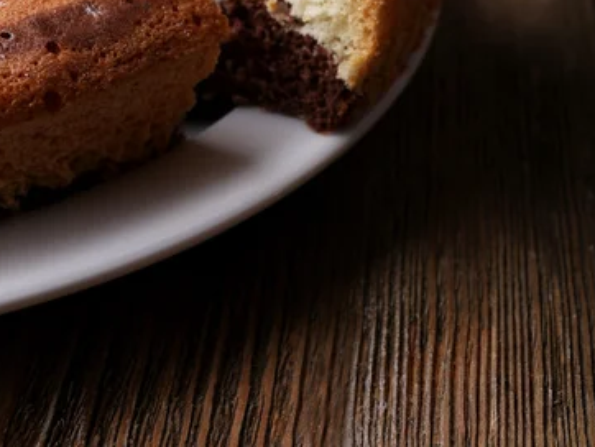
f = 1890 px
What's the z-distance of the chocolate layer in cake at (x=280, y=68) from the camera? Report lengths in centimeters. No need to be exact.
~39 cm

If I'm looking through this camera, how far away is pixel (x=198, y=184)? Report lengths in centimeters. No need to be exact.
~36 cm

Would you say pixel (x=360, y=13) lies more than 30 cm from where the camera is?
yep

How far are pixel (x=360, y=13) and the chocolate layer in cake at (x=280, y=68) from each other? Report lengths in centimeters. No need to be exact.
~2 cm

